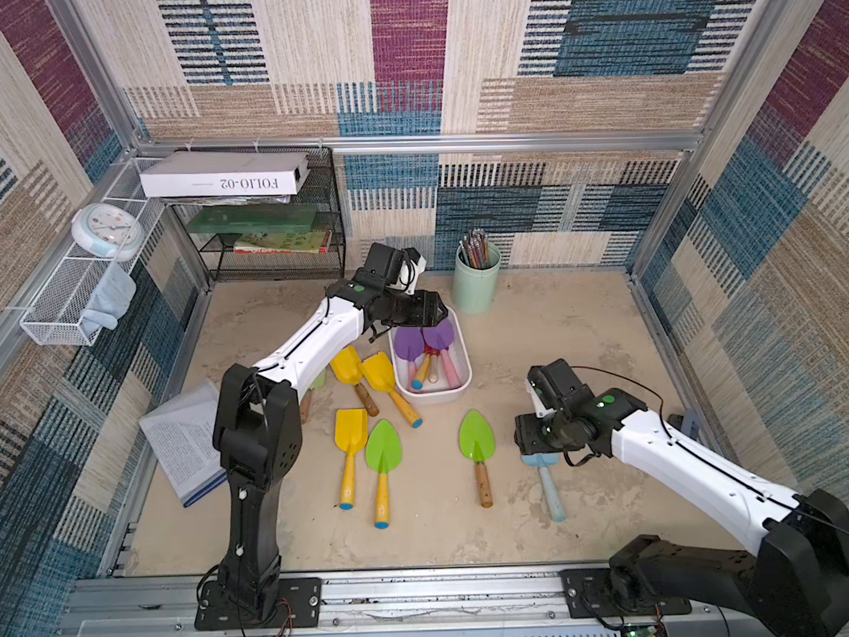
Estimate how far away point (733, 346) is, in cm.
92.0
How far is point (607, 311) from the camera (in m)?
1.160
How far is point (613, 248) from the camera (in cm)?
122.4
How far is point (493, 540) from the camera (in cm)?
81.5
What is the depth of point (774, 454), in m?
0.823
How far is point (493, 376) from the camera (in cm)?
103.7
